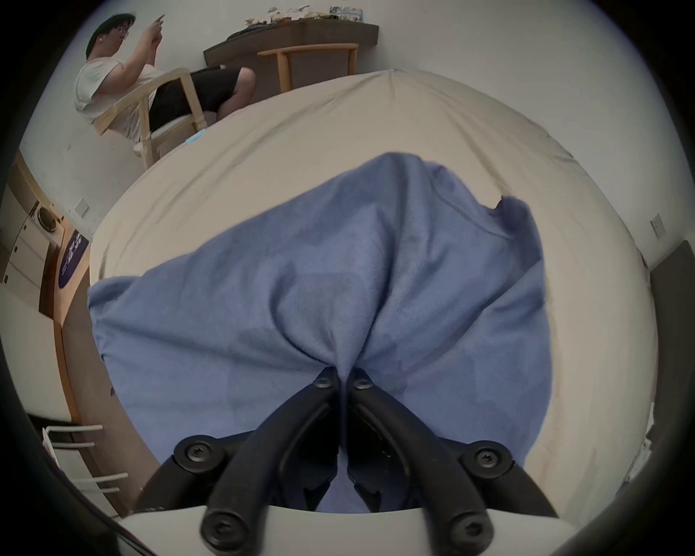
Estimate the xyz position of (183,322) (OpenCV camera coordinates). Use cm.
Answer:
(-13.6, 3.6, 13.3)

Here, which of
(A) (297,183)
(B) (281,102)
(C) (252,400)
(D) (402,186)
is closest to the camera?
(C) (252,400)

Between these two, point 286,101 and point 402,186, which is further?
point 286,101

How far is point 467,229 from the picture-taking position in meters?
0.169

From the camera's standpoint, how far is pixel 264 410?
0.362ft

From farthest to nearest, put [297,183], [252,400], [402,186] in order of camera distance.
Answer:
[297,183]
[402,186]
[252,400]

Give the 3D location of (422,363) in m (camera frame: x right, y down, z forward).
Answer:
(0.050, 0.057, 0.126)

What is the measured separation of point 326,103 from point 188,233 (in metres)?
0.354

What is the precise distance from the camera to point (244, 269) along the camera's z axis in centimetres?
14.9

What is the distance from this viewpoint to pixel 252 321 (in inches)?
5.06

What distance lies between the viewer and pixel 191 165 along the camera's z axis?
228 millimetres

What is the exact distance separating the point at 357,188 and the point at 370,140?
132mm

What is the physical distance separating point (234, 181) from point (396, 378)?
0.857 ft

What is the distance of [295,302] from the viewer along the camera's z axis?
0.134 m

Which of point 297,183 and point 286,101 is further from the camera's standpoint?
point 286,101

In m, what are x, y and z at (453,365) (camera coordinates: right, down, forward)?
(0.073, 0.059, 0.123)

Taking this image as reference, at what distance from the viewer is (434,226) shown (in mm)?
163

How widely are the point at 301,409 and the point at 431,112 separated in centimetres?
52.9

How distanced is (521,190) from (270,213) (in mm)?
378

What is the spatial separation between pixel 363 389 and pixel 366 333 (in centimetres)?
4.4

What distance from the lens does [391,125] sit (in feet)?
0.904

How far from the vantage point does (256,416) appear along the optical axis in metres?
0.108

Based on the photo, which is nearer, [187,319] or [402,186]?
[187,319]
